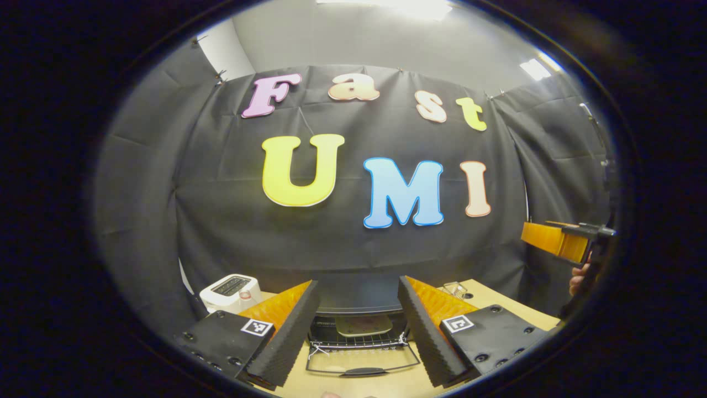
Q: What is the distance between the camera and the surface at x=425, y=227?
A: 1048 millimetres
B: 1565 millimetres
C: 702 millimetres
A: C
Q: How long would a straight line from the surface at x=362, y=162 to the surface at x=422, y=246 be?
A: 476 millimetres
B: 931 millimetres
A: A
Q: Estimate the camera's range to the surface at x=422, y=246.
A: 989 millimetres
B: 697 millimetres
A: B
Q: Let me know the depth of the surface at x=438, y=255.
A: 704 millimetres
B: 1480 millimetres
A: A
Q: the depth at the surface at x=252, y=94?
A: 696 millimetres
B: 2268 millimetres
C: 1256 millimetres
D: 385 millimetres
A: A
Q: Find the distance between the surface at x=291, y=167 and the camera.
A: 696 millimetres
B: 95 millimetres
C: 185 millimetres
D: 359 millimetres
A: A
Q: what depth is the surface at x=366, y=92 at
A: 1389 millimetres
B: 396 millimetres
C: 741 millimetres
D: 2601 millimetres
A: C
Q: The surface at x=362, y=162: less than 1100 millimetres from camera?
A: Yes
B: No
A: A
